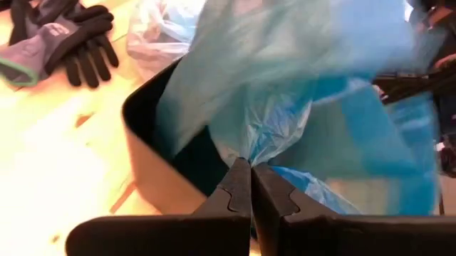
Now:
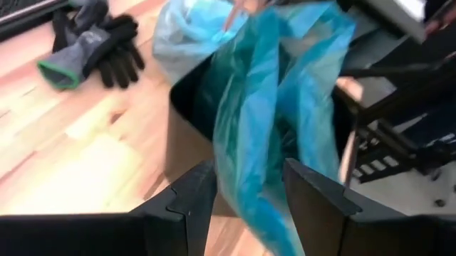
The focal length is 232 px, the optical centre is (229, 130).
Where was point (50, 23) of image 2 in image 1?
[9, 11]
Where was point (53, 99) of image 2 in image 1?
[9, 98]
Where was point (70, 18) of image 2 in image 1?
[33, 5]
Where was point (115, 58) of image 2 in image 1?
[84, 54]
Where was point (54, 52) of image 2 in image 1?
[11, 44]
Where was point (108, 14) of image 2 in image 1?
[80, 3]
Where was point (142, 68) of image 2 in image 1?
[115, 66]
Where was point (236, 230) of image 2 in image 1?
hidden
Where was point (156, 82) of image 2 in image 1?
[131, 82]
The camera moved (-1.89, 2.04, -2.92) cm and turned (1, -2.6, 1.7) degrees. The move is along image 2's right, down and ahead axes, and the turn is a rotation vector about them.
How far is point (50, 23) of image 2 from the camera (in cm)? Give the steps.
In image 1: (9, 11)
Lens distortion: small
With the camera's turn undone = (9, 11) rotated by (-1, 2.6, -1.7) degrees = (27, 27)
Shift in x = 27 − 50 = -23 px
Pixels from centre = 27 − 229 = -202 px
Depth = (focal length × move right − pixels from centre × move ahead) ÷ shift = (232 × (-1.89) − (-202) × (-2.92)) ÷ (-23) = (-438.48 − 589.84) ÷ (-23) = -1028.32 ÷ (-23) = 44.7 cm
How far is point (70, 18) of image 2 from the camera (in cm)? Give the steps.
In image 1: (33, 5)
Lens distortion: small
With the camera's turn undone = (33, 5) rotated by (-1, 2.6, -1.7) degrees = (49, 20)
Shift in x = 49 − 70 = -21 px
Pixels from centre = 49 − 229 = -180 px
Depth = (focal length × move right − pixels from centre × move ahead) ÷ shift = (232 × (-1.89) − (-180) × (-2.92)) ÷ (-21) = (-438.48 − 525.6) ÷ (-21) = -964.08 ÷ (-21) = 45.9 cm
